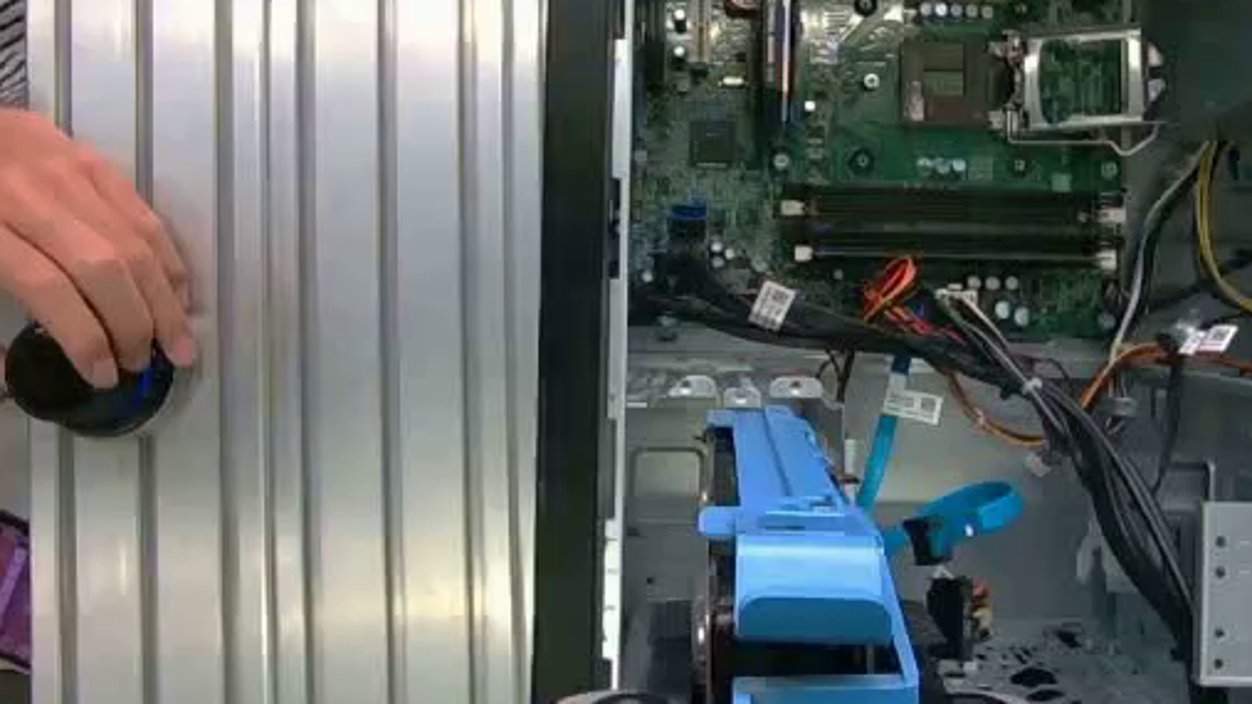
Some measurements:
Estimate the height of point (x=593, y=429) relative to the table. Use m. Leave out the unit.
0.174
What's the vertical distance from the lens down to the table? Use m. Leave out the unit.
0.478
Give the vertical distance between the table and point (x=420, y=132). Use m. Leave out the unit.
0.000
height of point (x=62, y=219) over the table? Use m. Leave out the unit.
0.062
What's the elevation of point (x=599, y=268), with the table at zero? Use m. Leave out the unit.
0.173
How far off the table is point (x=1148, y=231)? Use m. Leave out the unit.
0.015
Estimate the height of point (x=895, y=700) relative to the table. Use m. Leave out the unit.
0.372
